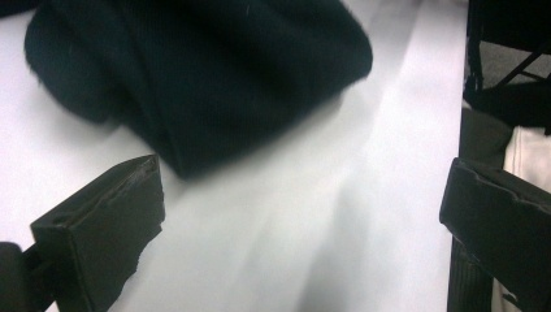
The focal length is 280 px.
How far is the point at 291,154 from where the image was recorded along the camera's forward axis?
6.95 inches

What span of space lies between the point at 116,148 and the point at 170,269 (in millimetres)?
83

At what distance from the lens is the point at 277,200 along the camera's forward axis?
15.8cm

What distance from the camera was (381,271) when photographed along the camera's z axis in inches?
5.55

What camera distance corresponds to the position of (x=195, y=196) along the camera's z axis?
0.156 meters

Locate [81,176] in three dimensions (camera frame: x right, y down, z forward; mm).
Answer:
(-109, 12, 158)

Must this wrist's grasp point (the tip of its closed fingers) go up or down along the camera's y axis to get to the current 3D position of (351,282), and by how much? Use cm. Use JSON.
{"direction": "down", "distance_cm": 5.6}

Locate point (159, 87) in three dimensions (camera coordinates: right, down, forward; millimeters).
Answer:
(-58, -34, 142)

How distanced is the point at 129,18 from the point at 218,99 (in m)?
0.056

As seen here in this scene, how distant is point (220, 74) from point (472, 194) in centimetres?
12.5

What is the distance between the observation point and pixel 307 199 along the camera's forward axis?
0.525ft

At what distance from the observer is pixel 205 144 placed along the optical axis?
16.0 centimetres

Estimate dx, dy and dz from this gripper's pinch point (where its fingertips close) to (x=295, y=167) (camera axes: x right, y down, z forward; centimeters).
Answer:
(0.2, 0.0, 5.9)

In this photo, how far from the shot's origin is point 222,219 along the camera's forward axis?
0.150 metres

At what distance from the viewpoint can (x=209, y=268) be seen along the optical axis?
0.446 ft

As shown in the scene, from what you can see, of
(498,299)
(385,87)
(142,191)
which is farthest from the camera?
(385,87)

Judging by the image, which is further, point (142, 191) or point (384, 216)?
point (384, 216)

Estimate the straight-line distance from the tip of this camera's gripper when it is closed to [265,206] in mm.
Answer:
51

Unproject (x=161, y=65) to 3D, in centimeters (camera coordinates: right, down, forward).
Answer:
(-5.6, -4.5, 14.1)

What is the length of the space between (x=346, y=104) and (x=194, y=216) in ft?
0.426

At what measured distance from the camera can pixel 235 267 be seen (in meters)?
0.137

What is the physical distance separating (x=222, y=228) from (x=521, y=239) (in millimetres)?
120

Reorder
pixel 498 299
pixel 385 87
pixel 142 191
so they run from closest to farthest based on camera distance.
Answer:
pixel 142 191
pixel 498 299
pixel 385 87

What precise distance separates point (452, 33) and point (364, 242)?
0.239 meters

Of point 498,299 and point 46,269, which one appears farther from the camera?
point 498,299

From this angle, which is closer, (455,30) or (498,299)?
(498,299)

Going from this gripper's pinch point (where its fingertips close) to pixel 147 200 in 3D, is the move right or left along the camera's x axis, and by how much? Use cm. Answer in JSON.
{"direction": "left", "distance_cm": 4.7}
